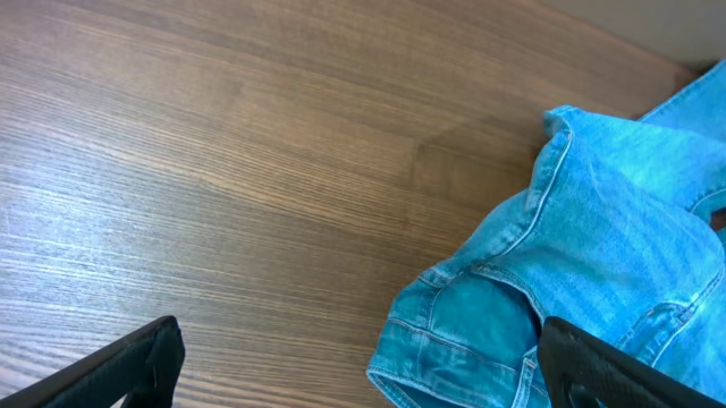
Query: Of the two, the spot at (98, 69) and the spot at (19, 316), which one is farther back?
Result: the spot at (98, 69)
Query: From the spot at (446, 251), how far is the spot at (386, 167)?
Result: 3.4 inches
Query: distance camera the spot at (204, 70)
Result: 11.8 inches
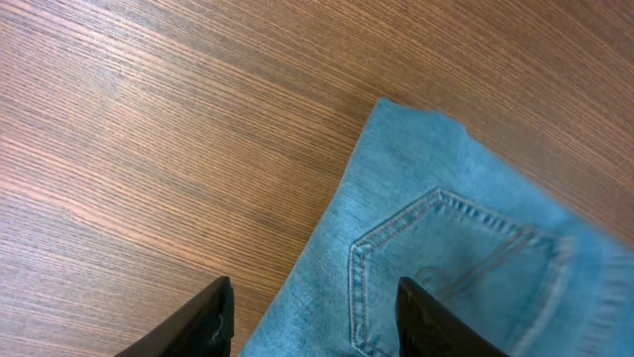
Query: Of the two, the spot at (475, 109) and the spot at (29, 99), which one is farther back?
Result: the spot at (475, 109)
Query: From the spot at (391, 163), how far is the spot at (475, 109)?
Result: 2.9 inches
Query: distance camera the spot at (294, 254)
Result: 9.4 inches
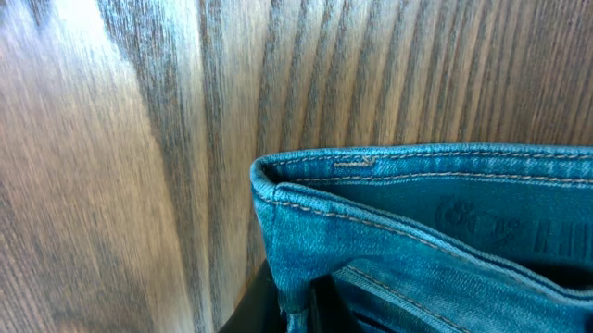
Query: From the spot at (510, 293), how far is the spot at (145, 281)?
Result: 5.1 inches
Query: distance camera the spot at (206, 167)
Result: 3.8 inches
